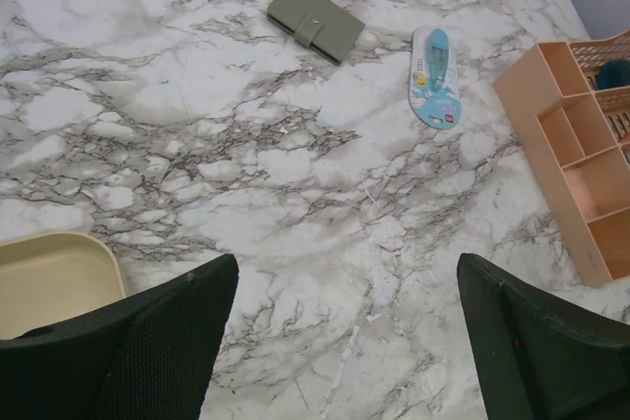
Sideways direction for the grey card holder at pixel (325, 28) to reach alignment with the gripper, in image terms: right.
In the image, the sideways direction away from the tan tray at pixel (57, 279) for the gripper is right.
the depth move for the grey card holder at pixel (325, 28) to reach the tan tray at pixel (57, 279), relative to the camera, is closer
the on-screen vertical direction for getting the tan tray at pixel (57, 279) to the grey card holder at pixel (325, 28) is up
